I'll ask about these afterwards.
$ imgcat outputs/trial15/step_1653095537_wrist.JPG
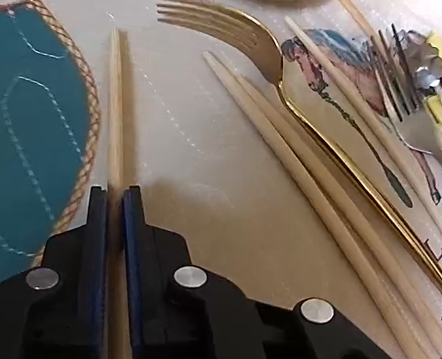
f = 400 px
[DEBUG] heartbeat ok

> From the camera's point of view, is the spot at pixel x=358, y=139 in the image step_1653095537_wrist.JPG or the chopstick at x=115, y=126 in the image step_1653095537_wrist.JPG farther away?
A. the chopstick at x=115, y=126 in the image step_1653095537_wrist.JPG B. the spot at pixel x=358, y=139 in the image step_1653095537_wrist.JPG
B
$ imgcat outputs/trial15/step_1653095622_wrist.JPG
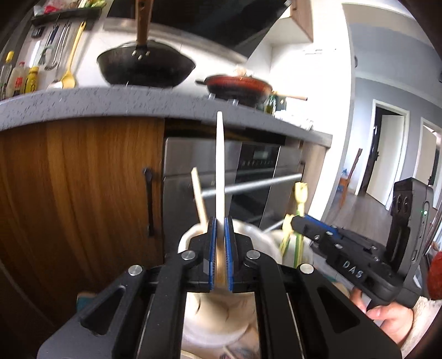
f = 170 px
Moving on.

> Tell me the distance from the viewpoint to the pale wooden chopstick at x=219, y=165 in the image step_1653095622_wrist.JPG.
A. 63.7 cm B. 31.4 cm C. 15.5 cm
C
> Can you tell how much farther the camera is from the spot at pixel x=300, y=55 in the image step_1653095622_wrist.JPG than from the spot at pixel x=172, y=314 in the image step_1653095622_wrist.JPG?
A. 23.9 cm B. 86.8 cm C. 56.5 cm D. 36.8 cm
B
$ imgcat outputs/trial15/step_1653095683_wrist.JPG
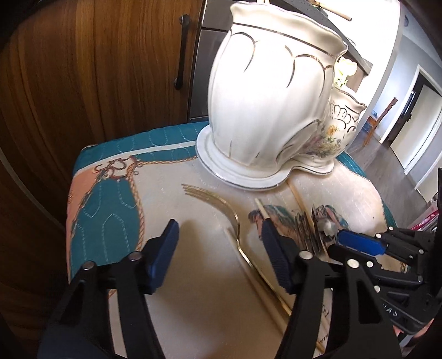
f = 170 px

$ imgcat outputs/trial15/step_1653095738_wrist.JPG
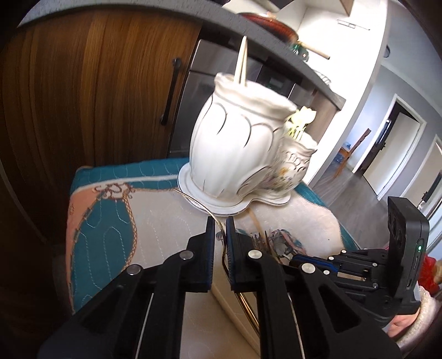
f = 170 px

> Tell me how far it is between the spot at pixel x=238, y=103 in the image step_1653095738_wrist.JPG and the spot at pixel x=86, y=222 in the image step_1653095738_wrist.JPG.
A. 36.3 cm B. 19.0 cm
B
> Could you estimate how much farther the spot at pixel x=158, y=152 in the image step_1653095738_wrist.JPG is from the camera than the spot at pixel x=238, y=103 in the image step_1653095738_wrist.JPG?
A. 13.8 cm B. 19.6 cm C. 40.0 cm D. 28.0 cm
D
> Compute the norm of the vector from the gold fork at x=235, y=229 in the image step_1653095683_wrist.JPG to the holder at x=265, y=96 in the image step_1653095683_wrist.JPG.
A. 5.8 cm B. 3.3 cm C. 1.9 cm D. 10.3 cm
D
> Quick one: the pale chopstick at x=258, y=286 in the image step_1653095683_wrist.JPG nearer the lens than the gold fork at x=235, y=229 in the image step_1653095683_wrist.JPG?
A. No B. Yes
B
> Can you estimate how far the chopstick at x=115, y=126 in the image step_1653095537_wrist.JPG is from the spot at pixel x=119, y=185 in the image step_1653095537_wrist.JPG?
2.3 cm.
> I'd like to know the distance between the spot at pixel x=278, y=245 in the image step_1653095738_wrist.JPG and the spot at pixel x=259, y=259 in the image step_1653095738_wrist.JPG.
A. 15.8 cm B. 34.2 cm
A
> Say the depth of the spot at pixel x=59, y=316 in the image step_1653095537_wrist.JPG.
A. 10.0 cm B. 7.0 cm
B
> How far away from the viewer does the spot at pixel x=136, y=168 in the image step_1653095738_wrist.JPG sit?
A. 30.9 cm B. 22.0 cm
B
